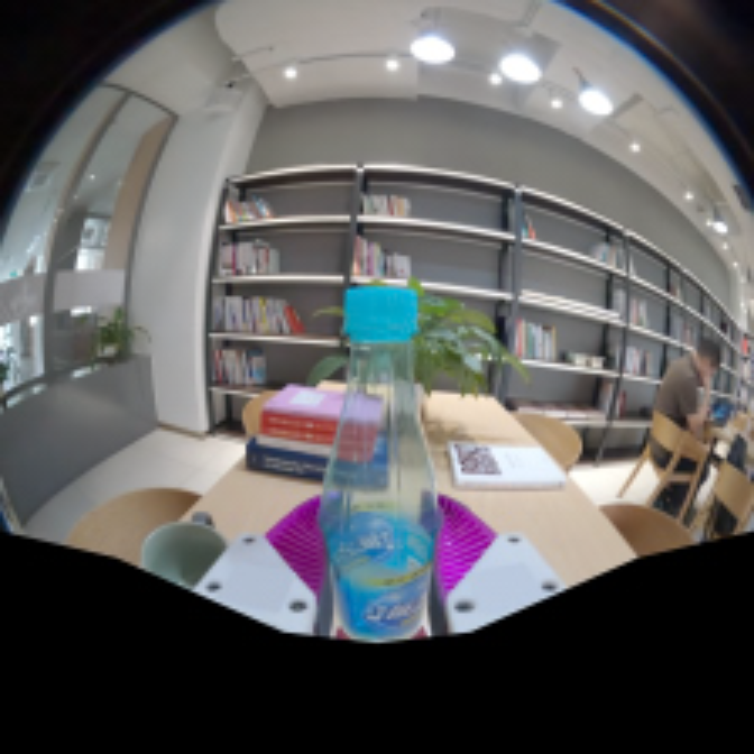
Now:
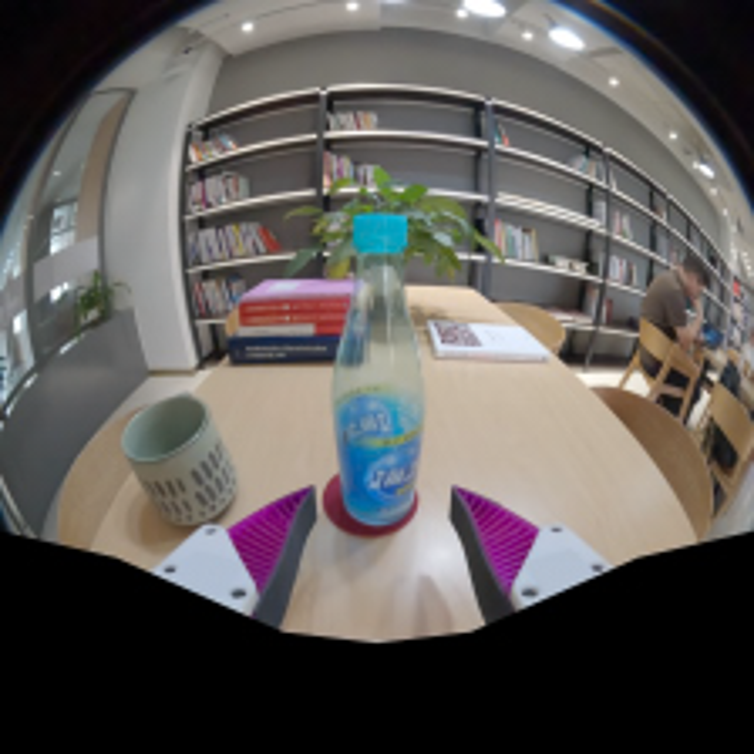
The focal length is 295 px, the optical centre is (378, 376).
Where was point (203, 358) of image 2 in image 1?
[215, 425]
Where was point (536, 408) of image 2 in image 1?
[549, 543]
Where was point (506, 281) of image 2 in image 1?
[524, 382]
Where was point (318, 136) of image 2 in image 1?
[351, 218]
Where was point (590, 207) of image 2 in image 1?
[609, 297]
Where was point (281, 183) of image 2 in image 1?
[311, 263]
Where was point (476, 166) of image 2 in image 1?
[501, 260]
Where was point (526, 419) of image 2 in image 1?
[538, 555]
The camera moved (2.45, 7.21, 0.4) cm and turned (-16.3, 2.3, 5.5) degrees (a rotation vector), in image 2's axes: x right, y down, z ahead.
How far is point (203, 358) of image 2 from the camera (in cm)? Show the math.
Same point in image 1: (215, 425)
Lens distortion: too large to triangulate
Depth by eye: about 215.4 cm
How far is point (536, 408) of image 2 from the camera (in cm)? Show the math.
Same point in image 1: (549, 543)
Lens distortion: too large to triangulate
Depth by eye: about 38.1 cm
